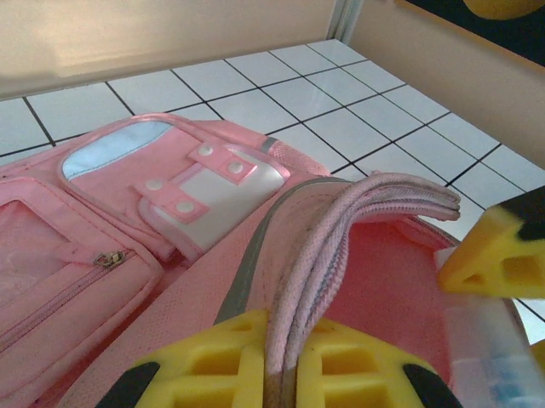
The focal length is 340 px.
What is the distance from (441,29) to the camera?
62.0 cm

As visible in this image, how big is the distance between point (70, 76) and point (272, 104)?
0.930 feet

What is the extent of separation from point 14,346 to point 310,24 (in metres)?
0.738

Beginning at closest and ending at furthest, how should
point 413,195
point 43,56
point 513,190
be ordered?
point 413,195
point 43,56
point 513,190

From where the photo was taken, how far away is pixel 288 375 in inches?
2.53

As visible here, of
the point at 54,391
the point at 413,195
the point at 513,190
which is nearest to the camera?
the point at 413,195

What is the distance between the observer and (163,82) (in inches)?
19.40

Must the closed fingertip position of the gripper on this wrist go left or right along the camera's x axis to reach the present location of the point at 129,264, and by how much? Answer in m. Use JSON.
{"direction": "left", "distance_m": 0.087}

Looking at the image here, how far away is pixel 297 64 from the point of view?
0.615m

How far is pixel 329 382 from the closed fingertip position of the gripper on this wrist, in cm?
3.6

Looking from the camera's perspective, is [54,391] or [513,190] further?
[513,190]

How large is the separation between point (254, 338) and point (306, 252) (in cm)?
2.2

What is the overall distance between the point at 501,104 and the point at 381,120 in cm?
23.8

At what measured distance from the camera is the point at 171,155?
0.279 m

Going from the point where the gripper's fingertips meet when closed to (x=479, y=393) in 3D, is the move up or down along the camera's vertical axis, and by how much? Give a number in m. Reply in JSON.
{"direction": "down", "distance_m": 0.028}

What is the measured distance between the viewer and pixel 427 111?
23.25 inches

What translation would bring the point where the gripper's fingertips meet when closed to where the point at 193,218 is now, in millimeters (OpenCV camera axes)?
(-55, -25, 138)

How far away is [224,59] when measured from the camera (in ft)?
1.883

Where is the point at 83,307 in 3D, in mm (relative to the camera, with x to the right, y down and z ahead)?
(-104, 56, 186)

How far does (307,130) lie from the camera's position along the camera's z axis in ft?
1.576

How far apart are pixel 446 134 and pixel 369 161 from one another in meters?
0.188

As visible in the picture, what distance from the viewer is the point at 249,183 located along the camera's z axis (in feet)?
0.870

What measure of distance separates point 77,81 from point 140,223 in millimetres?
355

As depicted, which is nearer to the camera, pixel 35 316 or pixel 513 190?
pixel 35 316

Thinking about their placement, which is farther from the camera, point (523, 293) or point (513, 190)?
point (513, 190)

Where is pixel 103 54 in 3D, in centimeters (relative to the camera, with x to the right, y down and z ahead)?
(-23.7, -21.4, 47.2)

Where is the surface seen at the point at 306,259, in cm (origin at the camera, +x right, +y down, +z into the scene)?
(0.8, 1.2, 7.4)
